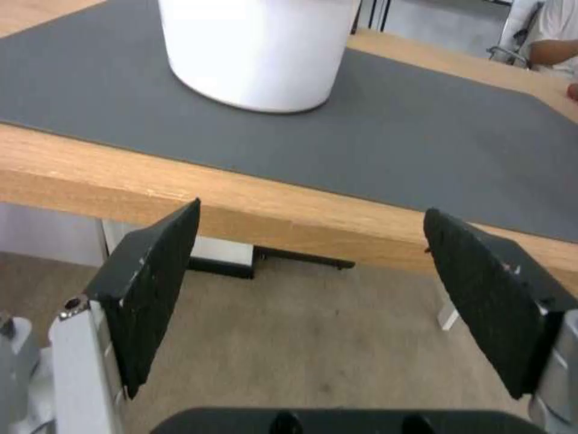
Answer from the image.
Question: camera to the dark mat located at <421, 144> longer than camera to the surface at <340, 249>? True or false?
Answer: true

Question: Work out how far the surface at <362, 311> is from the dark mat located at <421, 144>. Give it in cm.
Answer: 92.0 cm

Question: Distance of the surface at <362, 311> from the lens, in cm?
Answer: 116.5 cm

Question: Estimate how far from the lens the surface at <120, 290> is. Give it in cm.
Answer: 7.7 cm

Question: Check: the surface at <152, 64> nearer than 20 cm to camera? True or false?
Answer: false

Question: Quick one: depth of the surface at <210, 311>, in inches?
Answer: 41.3 in

